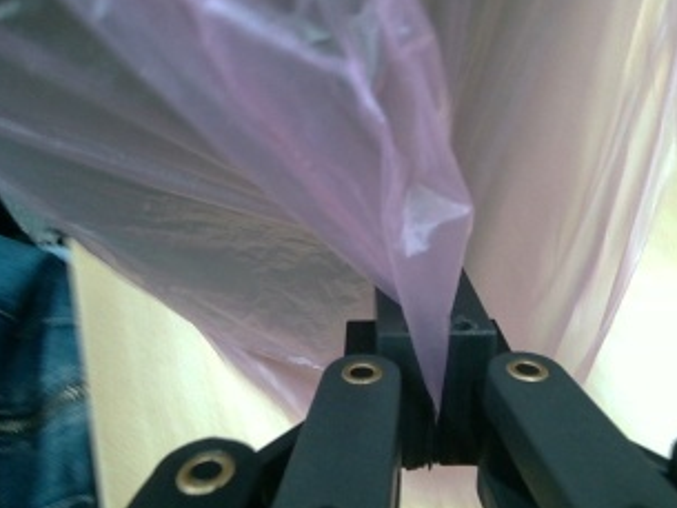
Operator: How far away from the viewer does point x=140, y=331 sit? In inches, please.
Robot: It's about 9.6in away.
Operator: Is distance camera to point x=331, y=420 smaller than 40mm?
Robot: No.
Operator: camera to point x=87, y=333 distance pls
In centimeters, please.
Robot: Depth: 25.0cm.
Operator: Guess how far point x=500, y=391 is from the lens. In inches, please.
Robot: 2.6in or so.
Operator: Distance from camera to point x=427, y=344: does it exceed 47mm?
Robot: Yes.
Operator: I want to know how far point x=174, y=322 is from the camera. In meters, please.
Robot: I'd say 0.242m.
